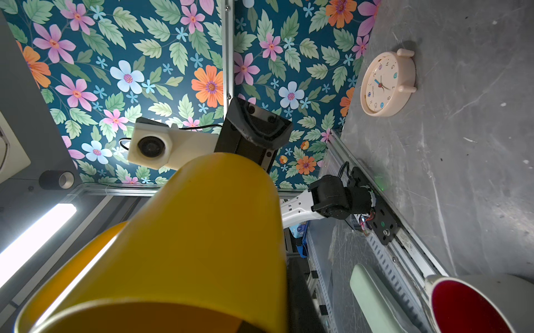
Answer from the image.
In reality, the small cream clock is 4.9 in wide.
